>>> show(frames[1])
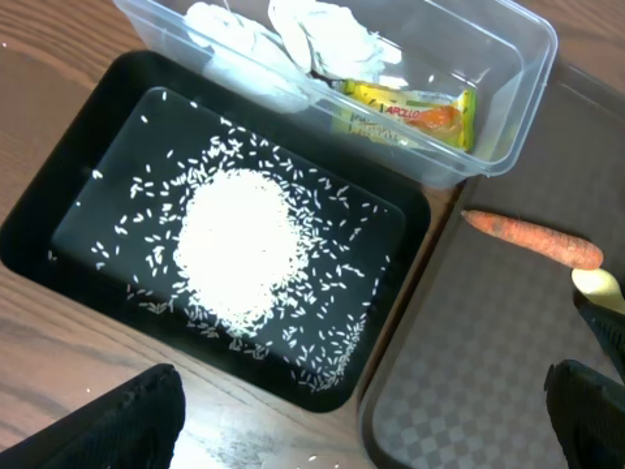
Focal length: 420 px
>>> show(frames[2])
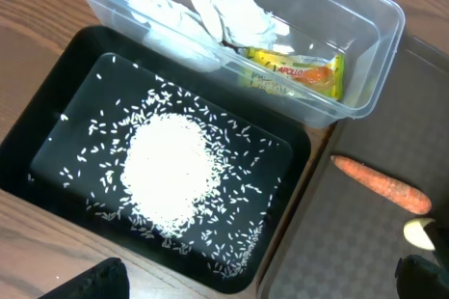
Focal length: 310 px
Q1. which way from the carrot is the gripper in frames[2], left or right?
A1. Left

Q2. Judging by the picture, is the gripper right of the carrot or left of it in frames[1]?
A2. Left

